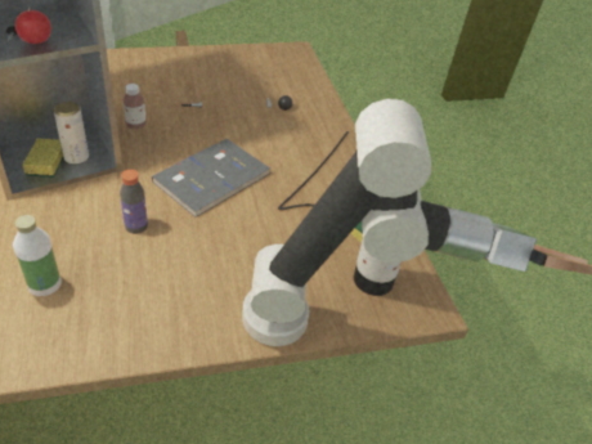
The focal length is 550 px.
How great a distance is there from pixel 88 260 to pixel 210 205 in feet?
0.89

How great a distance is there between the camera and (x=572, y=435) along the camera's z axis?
1.83m

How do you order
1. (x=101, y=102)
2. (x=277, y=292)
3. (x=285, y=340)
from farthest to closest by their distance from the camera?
1. (x=101, y=102)
2. (x=285, y=340)
3. (x=277, y=292)

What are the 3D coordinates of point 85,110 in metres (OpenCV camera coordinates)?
(-0.499, -0.265, 1.275)

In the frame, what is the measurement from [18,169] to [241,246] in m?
0.53

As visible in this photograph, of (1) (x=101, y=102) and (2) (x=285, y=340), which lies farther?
(1) (x=101, y=102)

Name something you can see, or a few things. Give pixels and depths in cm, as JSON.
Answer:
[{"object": "sponge", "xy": [44, 158], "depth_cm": 115.1}, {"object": "bottle", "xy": [133, 203], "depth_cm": 102.8}, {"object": "book", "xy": [210, 176], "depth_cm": 120.6}, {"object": "can", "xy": [71, 133], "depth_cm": 113.5}]

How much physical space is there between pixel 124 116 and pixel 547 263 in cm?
102.3

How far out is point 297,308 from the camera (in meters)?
0.87

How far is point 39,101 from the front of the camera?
120.0cm

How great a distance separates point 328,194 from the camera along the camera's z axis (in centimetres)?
76.1

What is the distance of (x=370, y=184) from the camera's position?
696 mm

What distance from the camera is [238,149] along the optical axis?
128.6 centimetres

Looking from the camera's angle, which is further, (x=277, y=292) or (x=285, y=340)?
(x=285, y=340)

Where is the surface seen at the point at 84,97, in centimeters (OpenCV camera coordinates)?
(-49.3, -29.1, 125.2)

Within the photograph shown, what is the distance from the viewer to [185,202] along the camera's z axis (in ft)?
3.74

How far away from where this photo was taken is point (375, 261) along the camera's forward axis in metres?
0.98

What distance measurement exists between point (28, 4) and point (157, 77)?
480 millimetres
